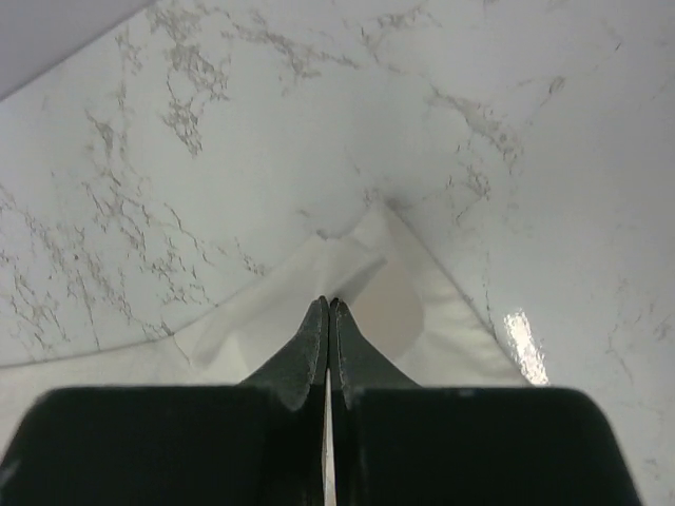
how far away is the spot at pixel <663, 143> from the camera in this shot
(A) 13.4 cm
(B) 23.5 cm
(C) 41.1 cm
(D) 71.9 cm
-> (B)
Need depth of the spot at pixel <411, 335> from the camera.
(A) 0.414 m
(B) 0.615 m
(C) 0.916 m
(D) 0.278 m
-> (D)
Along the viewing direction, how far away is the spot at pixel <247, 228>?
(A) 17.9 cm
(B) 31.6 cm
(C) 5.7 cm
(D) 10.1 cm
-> (B)
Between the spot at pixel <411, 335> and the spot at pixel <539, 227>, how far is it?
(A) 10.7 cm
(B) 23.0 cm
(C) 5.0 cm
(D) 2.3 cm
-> (A)
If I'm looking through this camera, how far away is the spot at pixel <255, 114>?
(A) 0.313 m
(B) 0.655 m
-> (A)
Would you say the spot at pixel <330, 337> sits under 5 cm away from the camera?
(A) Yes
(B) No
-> (B)
